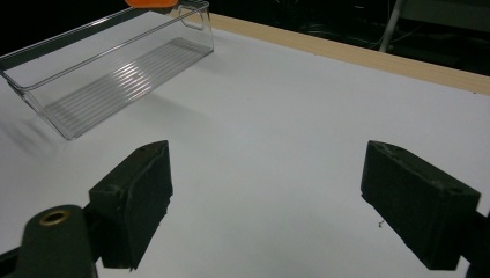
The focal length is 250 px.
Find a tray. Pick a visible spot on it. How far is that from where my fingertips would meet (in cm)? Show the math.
Where the fingertips would meet: pixel (264, 153), depth ≈ 11.2 cm
Tray: pixel (87, 71), depth ≈ 27.3 cm
Forward = object depth - fingertip depth = 27.3 - 11.2 = 16.1 cm
Right of the fingertips ≈ -18.1 cm
Down from the fingertips ≈ -8.0 cm
Total distance = √(forward² + right² + down²) = √(16.1² + (-18.1)² + (-8.0)²) = 25.5 cm
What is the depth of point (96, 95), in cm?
31.9
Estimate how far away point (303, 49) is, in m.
0.438
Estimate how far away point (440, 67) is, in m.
0.381
